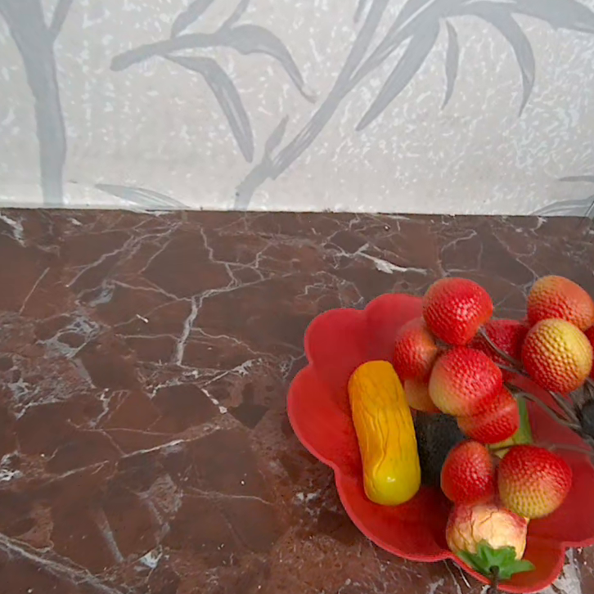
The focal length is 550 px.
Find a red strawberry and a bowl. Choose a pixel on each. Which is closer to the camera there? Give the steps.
Red strawberry: pixel (456, 304), depth ≈ 35.9 cm
Bowl: pixel (348, 335), depth ≈ 47.6 cm
Comparison: 35.9 < 47.6
Answer: red strawberry
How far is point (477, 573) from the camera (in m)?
0.337
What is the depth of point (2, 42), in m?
0.480
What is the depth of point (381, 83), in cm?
63.7
